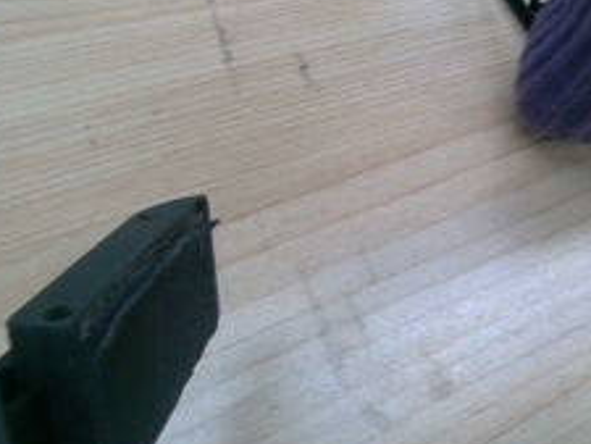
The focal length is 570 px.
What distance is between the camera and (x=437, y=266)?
148mm

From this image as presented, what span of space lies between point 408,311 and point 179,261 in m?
0.074

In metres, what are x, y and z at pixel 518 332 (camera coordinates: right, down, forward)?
(0.056, 0.028, 0.139)

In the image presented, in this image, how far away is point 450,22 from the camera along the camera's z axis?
0.182 meters

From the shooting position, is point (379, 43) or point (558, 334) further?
point (379, 43)

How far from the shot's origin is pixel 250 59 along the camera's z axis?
0.181m

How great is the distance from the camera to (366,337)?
142 millimetres

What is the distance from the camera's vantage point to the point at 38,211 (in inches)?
6.46

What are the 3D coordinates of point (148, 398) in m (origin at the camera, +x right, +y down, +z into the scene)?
(-0.019, 0.024, 0.083)

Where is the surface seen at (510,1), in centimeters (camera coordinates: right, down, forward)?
(7.3, -7.5, 18.2)

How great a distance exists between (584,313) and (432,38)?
0.099m

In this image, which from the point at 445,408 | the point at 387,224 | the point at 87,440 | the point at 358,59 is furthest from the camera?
the point at 358,59

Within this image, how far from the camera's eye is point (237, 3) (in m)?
0.191

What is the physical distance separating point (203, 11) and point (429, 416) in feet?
0.466

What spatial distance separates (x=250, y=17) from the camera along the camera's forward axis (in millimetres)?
188

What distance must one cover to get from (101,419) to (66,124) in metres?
0.123

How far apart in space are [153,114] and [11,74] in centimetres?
4.6

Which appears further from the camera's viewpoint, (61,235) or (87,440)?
(61,235)

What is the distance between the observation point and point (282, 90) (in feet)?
0.574

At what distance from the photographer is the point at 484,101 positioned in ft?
0.552

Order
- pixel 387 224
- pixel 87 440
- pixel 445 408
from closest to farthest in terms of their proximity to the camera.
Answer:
1. pixel 87 440
2. pixel 445 408
3. pixel 387 224

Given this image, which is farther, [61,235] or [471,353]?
[61,235]
